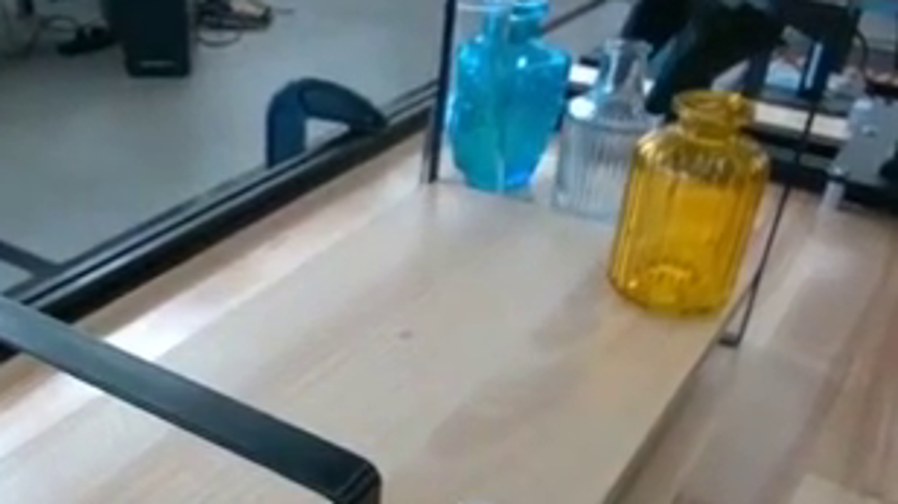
<question>How wide is the amber-yellow vase near (698, 164), for grasping purposes in cm? Just the number.</question>
<answer>6</answer>
<question>Is the amber-yellow vase near (698, 164) farther from the camera than the blue vase near (511, 71), or is it the other way around?</question>
<answer>blue vase</answer>
<question>longest dimension the amber-yellow vase near (698, 164)
(in cm) Just the number.</question>
<answer>10</answer>
